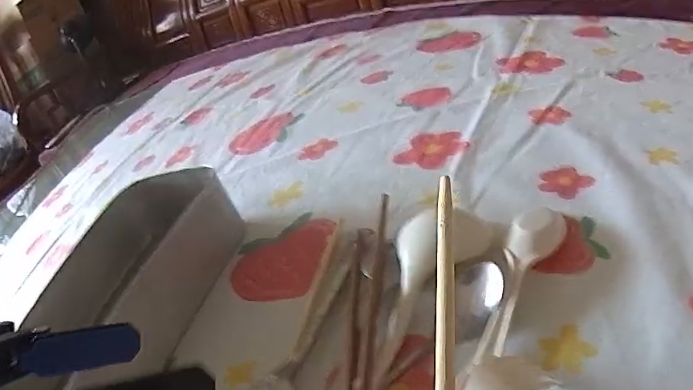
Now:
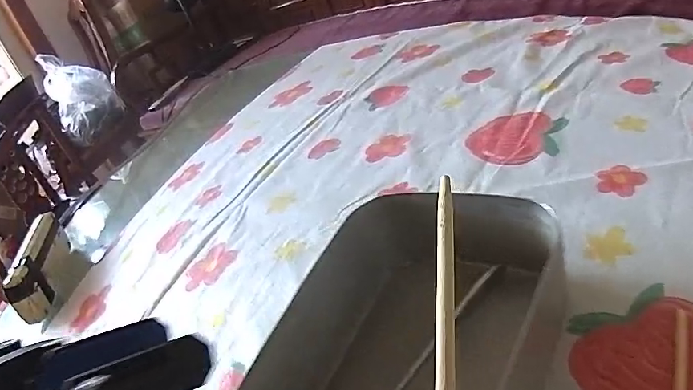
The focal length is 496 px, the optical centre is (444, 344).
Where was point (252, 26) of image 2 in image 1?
[140, 64]
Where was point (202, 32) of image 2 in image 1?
[95, 71]
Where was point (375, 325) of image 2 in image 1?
[132, 273]
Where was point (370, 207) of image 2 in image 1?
[127, 190]
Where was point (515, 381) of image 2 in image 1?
[158, 271]
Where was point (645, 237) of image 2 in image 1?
[314, 184]
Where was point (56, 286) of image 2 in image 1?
out of view
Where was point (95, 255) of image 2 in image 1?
out of view
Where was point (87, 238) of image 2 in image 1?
out of view
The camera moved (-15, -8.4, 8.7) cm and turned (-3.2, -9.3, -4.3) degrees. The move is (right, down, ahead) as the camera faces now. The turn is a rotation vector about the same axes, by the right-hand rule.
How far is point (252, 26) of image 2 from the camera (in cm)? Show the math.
Same point in image 1: (140, 64)
Lens distortion: too large to triangulate
Estimated depth ≈ 148.9 cm
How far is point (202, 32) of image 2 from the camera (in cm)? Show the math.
Same point in image 1: (95, 71)
Lens distortion: too large to triangulate
Estimated depth ≈ 137.7 cm
